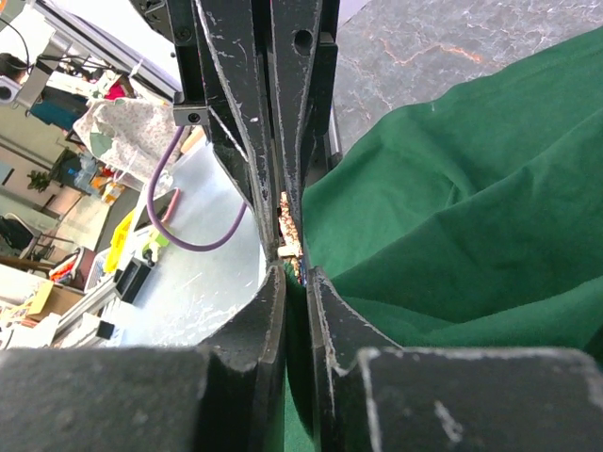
Is it the case that the spot at 509,24 is closer to the camera than the spot at 76,251? Yes or no?
Yes
In this photo, does the spot at 466,286 lie less than 0.4 m from the point the shot was taken from? Yes or no?
Yes
What's the depth of the spot at 285,103 in this frame?
0.152 m
Please give distance of the spot at 509,24 from the spot at 284,284.
0.376 m
